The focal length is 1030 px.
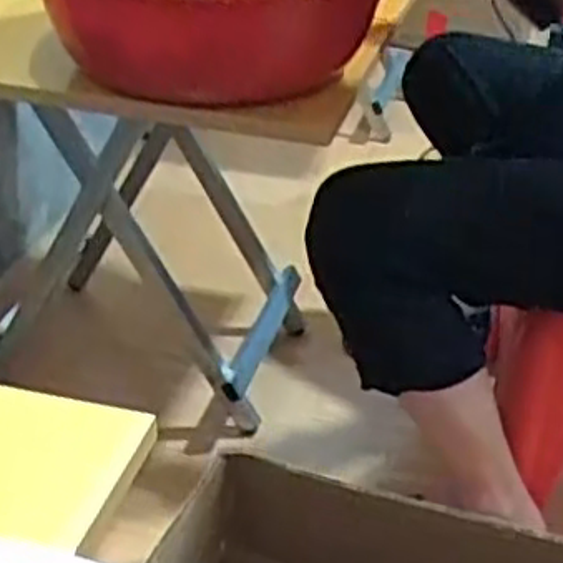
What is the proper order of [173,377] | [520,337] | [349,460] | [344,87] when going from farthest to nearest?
[173,377], [349,460], [520,337], [344,87]

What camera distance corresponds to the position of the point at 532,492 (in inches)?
42.63

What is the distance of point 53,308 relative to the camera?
1.494 meters

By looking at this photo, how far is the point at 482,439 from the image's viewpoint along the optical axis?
97.7 cm

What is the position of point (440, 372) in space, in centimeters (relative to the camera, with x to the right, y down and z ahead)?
(14.6, 8.3, 93.8)

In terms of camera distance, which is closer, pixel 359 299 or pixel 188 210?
pixel 359 299

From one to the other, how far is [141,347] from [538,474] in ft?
2.033

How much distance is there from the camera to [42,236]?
1636 millimetres

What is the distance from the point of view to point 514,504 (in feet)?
3.382

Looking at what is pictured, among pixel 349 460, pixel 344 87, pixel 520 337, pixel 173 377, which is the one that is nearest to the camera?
pixel 344 87

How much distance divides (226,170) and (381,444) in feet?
2.434

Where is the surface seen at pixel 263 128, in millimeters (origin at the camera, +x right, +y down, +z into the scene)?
(-15, -125, 856)

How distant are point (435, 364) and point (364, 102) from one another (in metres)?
1.021

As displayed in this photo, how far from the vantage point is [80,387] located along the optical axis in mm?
1453

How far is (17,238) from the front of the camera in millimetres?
1523

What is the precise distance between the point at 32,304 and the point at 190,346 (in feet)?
1.209

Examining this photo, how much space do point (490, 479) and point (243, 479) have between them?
327mm

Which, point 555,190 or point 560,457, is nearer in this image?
point 555,190

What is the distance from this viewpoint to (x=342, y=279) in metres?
0.934

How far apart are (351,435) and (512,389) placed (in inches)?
10.01

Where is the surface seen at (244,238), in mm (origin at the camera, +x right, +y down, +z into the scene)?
(-48, -57, 1377)

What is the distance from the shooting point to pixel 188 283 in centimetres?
150.9
